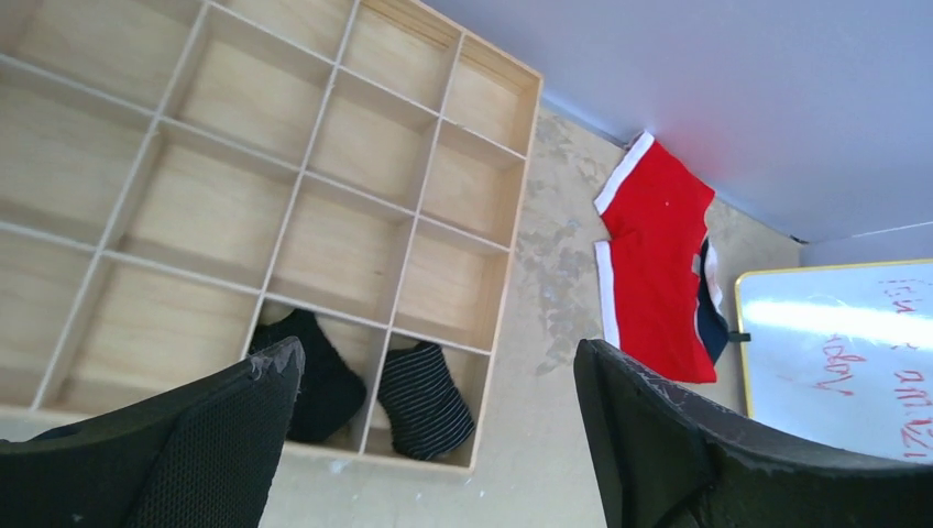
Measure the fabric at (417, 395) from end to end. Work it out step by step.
Actual size ~ 10.1 cm
Opposite edges: (399, 349), (441, 455)
Size in pixels = sqrt((441 - 399)**2 + (455 - 349)**2) = 114 px
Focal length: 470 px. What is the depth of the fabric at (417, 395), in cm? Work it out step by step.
Distance from the camera = focal length * actual size / size in pixels = 470 * 10.1 / 114 = 41.6 cm
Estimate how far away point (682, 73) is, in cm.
53.9
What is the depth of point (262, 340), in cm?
38.0
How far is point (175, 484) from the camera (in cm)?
8.3
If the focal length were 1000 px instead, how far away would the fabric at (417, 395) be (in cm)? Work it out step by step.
Distance from the camera = focal length * actual size / size in pixels = 1000 * 10.1 / 114 = 88.6 cm
